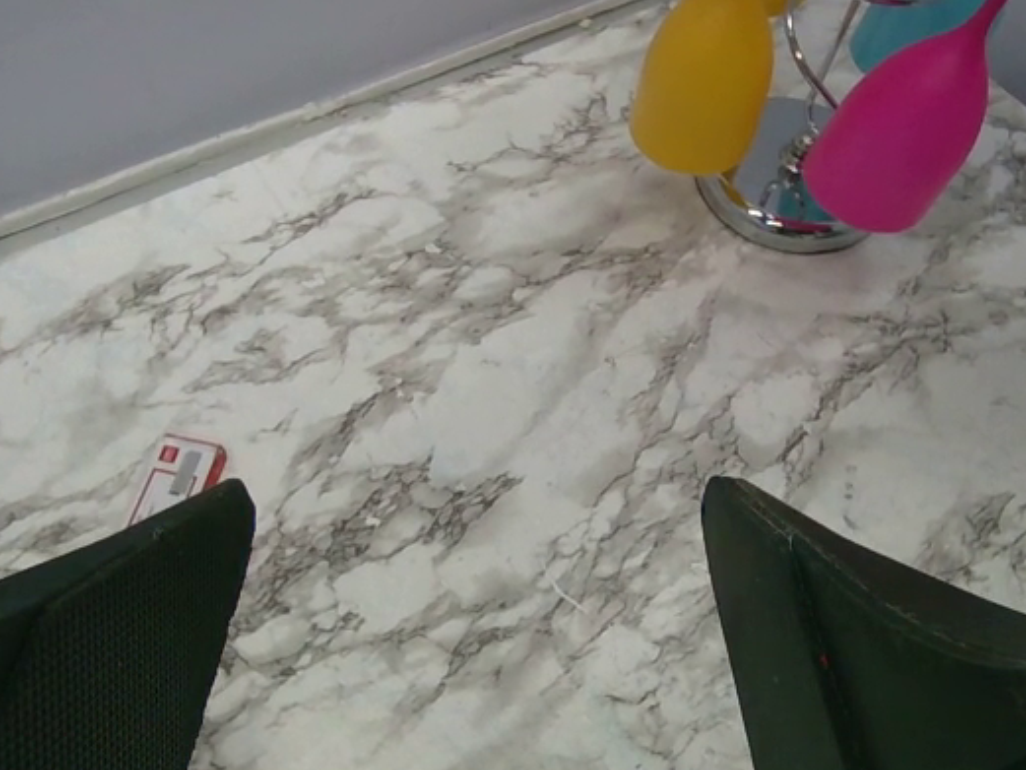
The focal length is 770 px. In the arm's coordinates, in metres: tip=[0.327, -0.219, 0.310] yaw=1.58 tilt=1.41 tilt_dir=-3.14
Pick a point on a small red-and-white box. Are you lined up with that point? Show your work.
Small red-and-white box: at (186, 467)
Where the gripper would land if lowered straight down: (474, 723)
Offset right in the picture ≈ -0.170 m
Offset up in the picture ≈ 0.136 m
Picture right, in the arm's axes = (cos(yaw), sin(yaw)) = (cos(1.58), sin(1.58)) = (-0.009, 1.000)
Picture up, in the arm's axes = (-sin(yaw), cos(yaw)) = (-1.000, -0.009)
Move = offset right × picture right + offset up × picture up = -0.170 × (-0.009, 1.000) + 0.136 × (-1.000, -0.009) = (-0.134, -0.171) m
Goal = tip + move = (0.327, -0.219) + (-0.134, -0.171) = (0.193, -0.390) m
Distance to move = √((-0.134)² + (-0.171)²) = 0.217 m
Lined up (within 0.02 m)? 0.217 ≥ 0.02, so no
